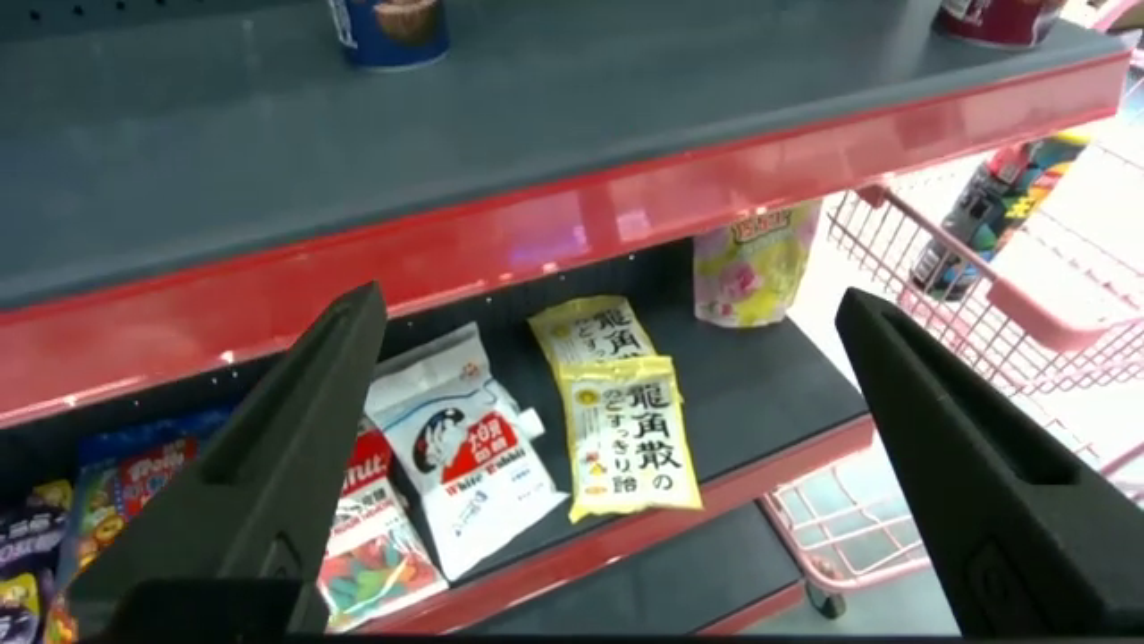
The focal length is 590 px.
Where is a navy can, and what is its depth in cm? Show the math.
Pixel: (390, 29)
Endpoints: (338, 34), (447, 34)
Apparent span = 447 − 338 = 109 px
Physical span ≈ 6.5 cm
Depth = focal length × physical span / apparent span = 590 × 6.5 / 109 = 35.2 cm
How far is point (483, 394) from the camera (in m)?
0.631
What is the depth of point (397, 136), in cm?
28.7
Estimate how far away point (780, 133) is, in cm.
29.7
